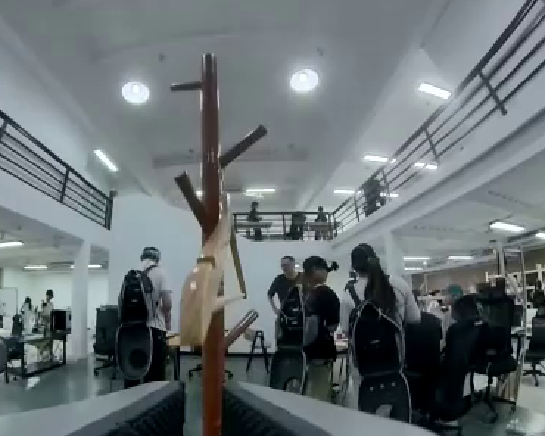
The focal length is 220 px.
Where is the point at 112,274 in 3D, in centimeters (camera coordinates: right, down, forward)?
(-359.6, 118.6, 405.5)

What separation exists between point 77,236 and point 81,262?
1.973ft

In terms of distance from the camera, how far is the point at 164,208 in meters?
4.986

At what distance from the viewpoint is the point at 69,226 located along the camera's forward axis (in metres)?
3.113

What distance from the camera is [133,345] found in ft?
4.522

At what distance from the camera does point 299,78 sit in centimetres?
441.0

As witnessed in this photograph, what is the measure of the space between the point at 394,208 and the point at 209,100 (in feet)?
15.578

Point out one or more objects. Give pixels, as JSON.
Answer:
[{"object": "hanger", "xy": [204, 293]}]

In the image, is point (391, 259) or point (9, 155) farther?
point (391, 259)

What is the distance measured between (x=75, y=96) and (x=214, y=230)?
19.083 feet

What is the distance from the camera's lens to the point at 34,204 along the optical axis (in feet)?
7.603

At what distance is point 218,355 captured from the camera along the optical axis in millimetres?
253

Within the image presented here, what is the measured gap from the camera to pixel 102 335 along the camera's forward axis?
2.767 m

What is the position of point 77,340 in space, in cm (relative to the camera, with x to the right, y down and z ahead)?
(-373.4, 232.2, 275.6)

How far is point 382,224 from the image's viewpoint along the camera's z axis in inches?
191.75

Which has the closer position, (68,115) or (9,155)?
(9,155)

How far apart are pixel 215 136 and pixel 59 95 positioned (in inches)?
219.99
